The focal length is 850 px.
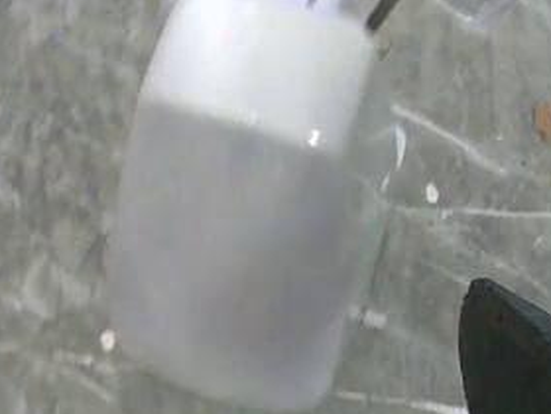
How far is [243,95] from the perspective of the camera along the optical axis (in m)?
0.148

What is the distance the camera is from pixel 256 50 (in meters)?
0.149

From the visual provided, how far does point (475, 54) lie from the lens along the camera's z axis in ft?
1.199

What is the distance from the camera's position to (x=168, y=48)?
0.491 ft

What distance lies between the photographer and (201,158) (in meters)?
0.149

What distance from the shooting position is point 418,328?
33.7 cm

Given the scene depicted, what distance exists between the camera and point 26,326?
0.332 metres

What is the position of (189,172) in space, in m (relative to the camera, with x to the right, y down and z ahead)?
(-0.015, -0.006, 0.152)

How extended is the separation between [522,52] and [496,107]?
0.093 feet

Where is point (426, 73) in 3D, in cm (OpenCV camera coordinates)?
(6.4, -5.7, 36.3)

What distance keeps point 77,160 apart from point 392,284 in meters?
0.138

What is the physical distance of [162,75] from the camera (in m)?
0.148

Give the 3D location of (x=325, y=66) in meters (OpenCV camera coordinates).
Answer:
(0.009, -0.025, 0.150)

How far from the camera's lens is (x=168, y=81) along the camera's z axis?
14.8 centimetres
